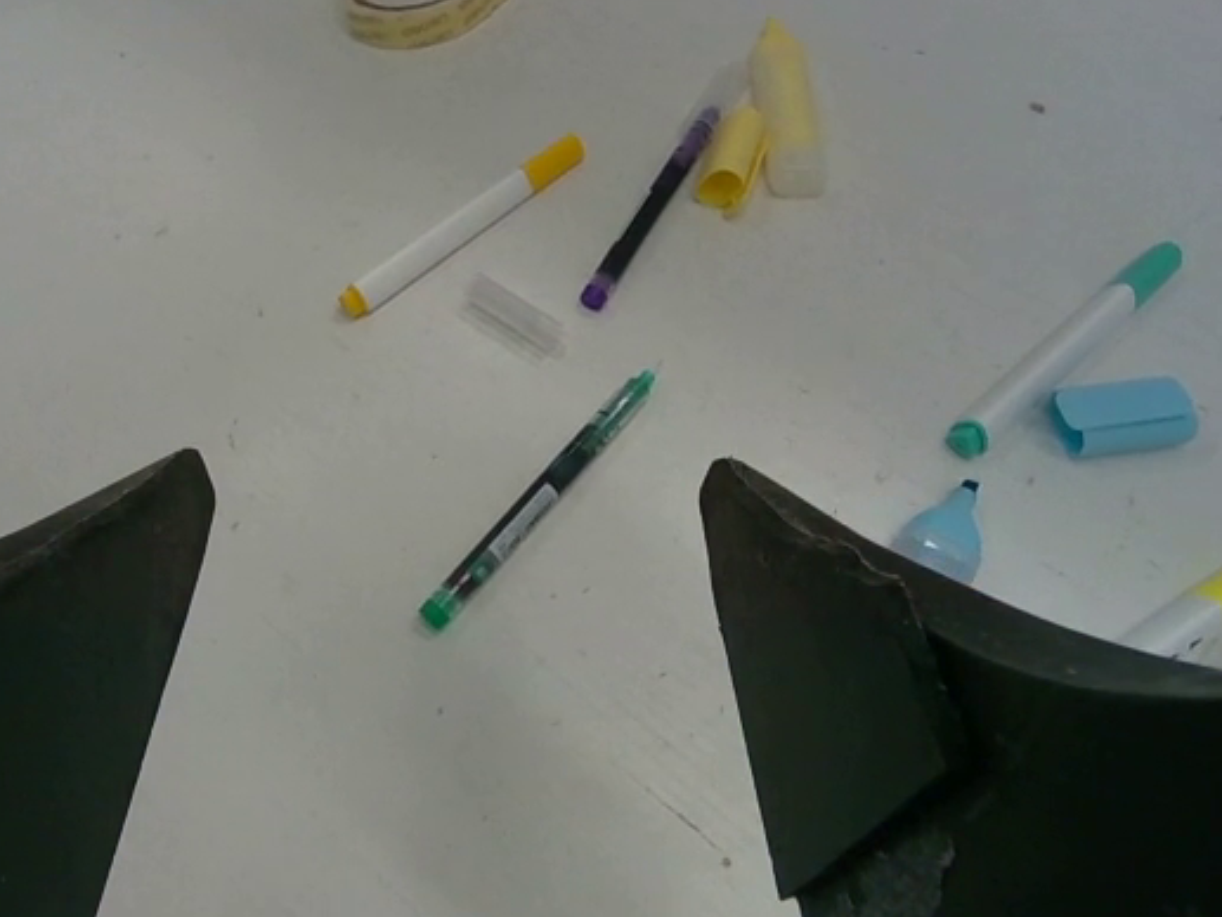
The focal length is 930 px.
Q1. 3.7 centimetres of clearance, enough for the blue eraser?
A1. yes

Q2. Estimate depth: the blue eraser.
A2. approx. 29.8 centimetres

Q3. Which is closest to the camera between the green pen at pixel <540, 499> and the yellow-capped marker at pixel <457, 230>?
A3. the green pen

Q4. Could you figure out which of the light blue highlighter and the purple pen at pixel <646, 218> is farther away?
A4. the purple pen

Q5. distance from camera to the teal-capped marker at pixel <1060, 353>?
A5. approx. 32.4 centimetres

